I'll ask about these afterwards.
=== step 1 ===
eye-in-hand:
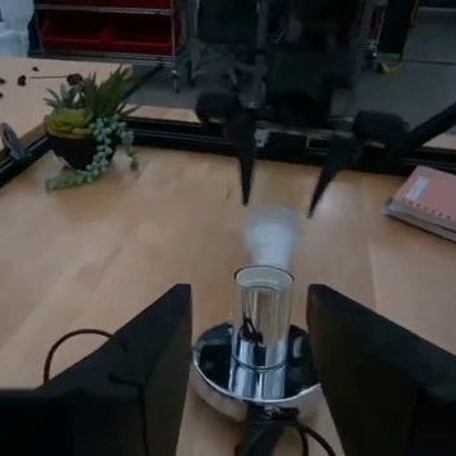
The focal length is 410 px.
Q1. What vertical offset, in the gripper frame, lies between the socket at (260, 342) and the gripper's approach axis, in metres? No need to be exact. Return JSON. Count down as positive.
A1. {"down_m": 0.11}

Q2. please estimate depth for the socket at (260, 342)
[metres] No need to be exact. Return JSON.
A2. {"estimate_m": 0.28}

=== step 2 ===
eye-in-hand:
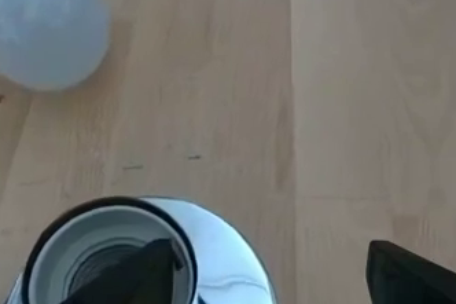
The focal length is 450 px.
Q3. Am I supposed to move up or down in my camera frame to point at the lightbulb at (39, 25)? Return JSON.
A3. {"estimate": "up"}

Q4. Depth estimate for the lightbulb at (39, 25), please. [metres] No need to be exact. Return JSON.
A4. {"estimate_m": 0.19}

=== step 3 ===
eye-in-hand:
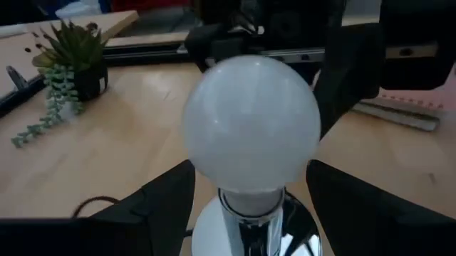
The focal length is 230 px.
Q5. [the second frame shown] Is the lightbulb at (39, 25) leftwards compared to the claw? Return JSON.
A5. {"estimate": true}

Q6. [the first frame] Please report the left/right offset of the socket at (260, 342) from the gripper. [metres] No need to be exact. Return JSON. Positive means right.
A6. {"right_m": 0.02}

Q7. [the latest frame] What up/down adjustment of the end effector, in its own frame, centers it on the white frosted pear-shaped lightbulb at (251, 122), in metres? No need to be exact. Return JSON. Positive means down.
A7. {"down_m": -0.03}

